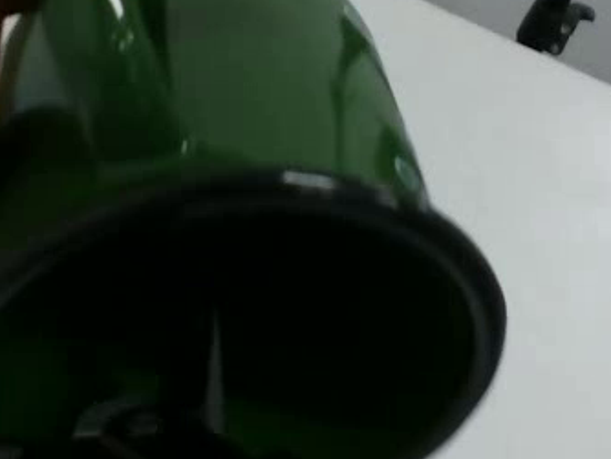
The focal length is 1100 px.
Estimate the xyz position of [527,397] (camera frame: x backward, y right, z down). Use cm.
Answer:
(-46.9, 9.3, 7.0)

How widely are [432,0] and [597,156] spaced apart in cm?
57.3

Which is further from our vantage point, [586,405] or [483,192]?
[483,192]

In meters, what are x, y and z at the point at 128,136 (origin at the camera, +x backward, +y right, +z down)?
(-0.157, -0.025, -0.013)

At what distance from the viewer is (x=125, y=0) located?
0.511 feet

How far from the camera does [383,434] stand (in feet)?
0.665

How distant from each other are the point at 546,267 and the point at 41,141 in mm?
388

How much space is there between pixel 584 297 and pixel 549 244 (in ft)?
0.104

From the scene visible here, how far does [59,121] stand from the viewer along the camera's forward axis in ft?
0.543

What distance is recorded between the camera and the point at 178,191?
14.7cm

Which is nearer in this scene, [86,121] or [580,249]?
[86,121]

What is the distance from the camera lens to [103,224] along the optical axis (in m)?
0.146

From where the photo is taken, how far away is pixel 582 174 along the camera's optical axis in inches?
22.68

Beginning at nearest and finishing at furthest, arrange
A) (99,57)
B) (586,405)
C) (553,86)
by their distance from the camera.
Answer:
(99,57), (586,405), (553,86)

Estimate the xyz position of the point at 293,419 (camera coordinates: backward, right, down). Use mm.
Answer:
(-215, -2, 37)

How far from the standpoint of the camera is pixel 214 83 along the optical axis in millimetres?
172

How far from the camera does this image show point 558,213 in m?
0.551

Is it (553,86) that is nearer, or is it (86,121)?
(86,121)

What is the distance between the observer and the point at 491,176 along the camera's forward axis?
55.5 cm

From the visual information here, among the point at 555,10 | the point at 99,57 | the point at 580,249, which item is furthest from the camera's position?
the point at 555,10

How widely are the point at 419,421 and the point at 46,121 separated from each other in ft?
0.272

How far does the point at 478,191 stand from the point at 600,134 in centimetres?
9.9

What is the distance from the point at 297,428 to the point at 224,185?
0.080 m
